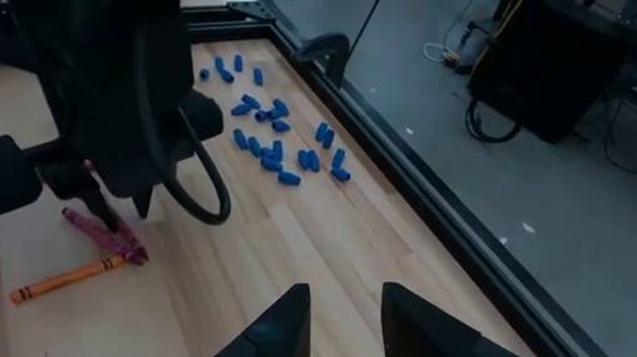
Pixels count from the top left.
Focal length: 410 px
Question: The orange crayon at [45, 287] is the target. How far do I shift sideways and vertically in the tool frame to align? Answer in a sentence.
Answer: In the tool frame, pointing the fingers straight at the orange crayon at [45, 287] calls for a shift of 213mm to the left and 99mm down.

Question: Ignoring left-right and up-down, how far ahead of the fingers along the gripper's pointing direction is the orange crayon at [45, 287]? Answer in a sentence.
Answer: The approach-axis offset between the TCP and the orange crayon at [45, 287] is 184mm.

